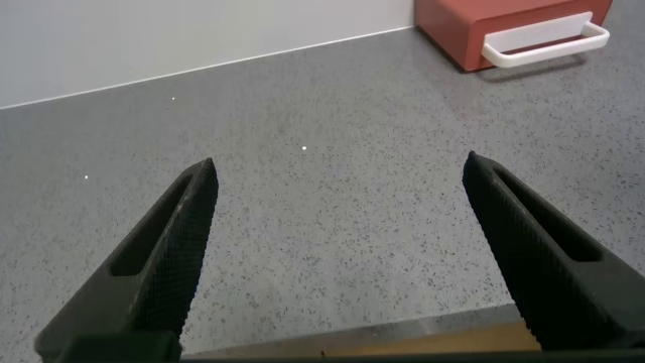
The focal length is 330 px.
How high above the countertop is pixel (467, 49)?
Measured up from the countertop, pixel (467, 49) is at 4.1 cm.
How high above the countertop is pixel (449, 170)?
Measured up from the countertop, pixel (449, 170) is at 0.0 cm.
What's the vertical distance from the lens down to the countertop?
The lens's height over the countertop is 26.4 cm.
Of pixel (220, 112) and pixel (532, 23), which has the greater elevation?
Of pixel (220, 112) and pixel (532, 23), pixel (532, 23) is higher.
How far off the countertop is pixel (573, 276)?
Measured up from the countertop, pixel (573, 276) is at 19.4 cm.
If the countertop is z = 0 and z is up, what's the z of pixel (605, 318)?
Measured up from the countertop, pixel (605, 318) is at 19.6 cm.
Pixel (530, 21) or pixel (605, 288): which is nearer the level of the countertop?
Of pixel (530, 21) and pixel (605, 288), pixel (530, 21) is lower.
